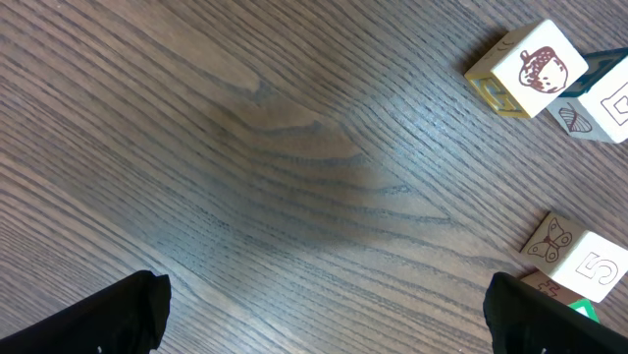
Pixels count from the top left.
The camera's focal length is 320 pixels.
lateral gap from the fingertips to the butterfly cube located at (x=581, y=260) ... right by 134 mm
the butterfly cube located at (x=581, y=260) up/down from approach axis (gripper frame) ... down by 35 mm
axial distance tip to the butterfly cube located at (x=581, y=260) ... 54 mm
